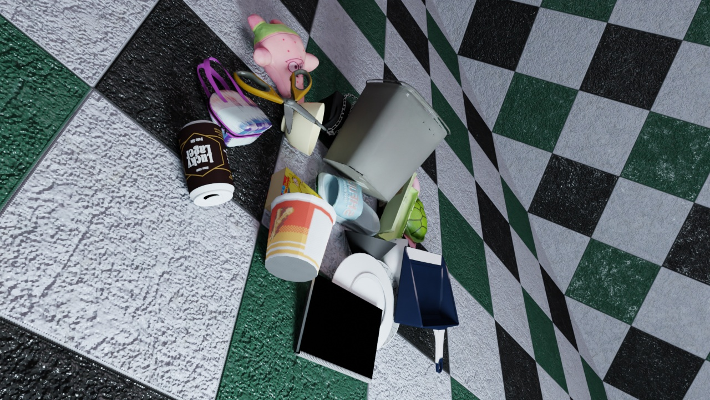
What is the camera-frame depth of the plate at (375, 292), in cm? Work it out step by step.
Opposite edges: (346, 257), (395, 332)
Actual size across the line of sight ≈ 18.7 cm
Apparent size = √((395 − 346)² + (332 − 257)²) = 90 px
Focal length ≈ 510 px
Depth = focal length × actual size ÷ apparent size = 510 × 18.7 ÷ 90 = 106.0 cm
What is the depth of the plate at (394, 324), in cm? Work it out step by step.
Opposite edges: (383, 260), (387, 343)
Actual size across the line of sight ≈ 18.0 cm
Apparent size = √((387 − 383)² + (343 − 260)²) = 83 px
Depth = focal length × actual size ÷ apparent size = 510 × 18.0 ÷ 83 = 110.6 cm
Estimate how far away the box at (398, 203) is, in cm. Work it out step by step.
Opposite edges: (414, 172), (387, 240)
Actual size across the line of sight ≈ 18.7 cm
Apparent size = √((414 − 387)² + (240 − 172)²) = 73 px
Depth = focal length × actual size ÷ apparent size = 510 × 18.7 ÷ 73 = 130.6 cm
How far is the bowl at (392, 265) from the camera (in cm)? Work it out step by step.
Opposite edges: (406, 239), (394, 286)
Actual size across the line of sight ≈ 11.7 cm
Apparent size = √((406 − 394)² + (286 − 239)²) = 49 px
Depth = focal length × actual size ÷ apparent size = 510 × 11.7 ÷ 49 = 121.8 cm
